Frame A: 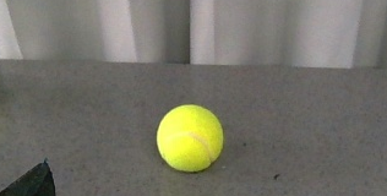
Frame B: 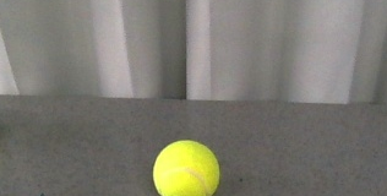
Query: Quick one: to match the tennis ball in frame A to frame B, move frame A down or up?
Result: down
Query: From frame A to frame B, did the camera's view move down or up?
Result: up
